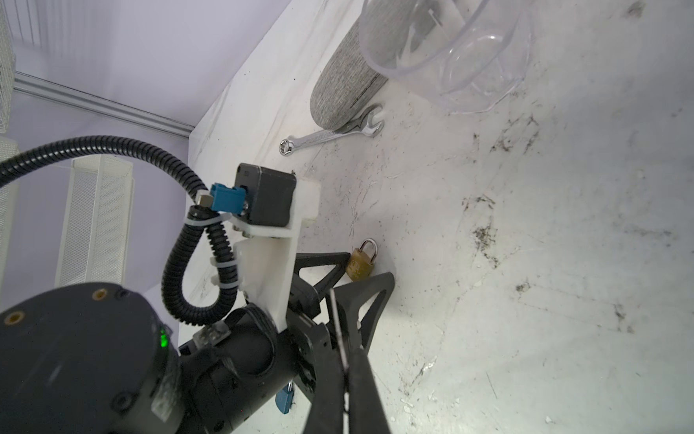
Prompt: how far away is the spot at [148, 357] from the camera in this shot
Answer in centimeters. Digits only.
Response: 9.3

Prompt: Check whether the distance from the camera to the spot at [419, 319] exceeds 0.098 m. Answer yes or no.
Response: Yes.

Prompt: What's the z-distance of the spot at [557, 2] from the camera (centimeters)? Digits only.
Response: 16.7

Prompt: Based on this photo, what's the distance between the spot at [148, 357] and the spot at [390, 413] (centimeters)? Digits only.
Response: 20.3

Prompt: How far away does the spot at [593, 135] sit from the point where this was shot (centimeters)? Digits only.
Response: 15.1

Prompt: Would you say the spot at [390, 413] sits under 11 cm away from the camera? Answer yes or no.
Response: No.

